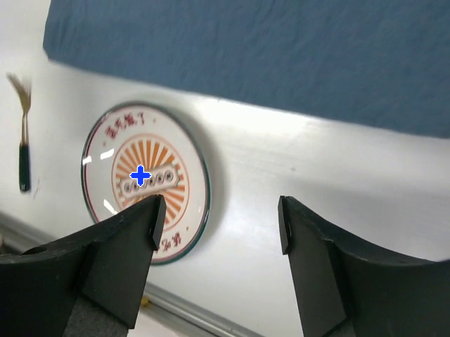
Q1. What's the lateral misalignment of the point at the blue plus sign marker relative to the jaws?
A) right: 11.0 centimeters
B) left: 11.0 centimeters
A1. B)

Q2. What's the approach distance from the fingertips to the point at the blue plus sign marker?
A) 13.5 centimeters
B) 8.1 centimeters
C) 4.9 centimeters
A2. A)

